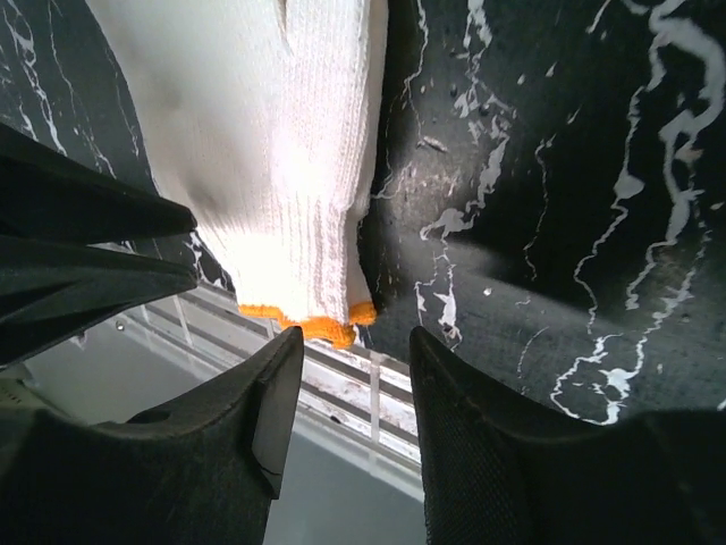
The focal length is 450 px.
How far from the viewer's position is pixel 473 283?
0.560ft

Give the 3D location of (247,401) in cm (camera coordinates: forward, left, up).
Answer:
(8.3, 2.2, -2.3)

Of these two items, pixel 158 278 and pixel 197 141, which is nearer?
pixel 158 278

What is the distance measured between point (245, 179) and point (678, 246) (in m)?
0.15

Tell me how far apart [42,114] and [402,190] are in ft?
0.89

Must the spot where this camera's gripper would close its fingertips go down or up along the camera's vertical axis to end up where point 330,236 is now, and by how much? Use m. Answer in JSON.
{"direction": "up", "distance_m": 0.035}

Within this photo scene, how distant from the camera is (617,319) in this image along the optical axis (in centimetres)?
14.6

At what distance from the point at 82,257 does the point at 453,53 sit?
13.5cm

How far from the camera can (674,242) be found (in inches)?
4.98

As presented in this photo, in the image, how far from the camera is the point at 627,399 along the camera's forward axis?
15.7 cm

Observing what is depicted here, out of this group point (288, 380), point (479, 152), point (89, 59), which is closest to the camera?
point (288, 380)

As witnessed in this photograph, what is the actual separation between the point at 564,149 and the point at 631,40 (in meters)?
0.03

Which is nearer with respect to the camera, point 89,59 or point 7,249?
point 7,249

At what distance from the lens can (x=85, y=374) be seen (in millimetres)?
511

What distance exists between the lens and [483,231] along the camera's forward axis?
158mm

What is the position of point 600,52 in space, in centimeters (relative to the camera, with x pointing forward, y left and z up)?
(11.6, -6.2, 5.9)

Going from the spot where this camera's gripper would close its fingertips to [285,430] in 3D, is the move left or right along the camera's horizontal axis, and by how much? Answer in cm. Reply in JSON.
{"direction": "left", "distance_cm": 1.7}

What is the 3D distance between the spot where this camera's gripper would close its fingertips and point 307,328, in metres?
0.04

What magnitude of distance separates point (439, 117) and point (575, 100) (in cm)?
4.2

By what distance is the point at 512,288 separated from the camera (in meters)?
0.16

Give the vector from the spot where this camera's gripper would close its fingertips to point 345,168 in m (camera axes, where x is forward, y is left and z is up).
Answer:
(0.002, 0.004, 0.056)

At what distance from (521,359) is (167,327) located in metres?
0.27

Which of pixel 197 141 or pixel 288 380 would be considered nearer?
pixel 288 380

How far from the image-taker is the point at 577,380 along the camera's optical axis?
16.5cm

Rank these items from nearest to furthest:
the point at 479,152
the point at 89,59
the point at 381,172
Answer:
the point at 479,152 < the point at 381,172 < the point at 89,59

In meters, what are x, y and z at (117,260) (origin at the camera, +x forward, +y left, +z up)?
(0.152, 0.085, 0.006)

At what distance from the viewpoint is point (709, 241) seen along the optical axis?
0.400 ft
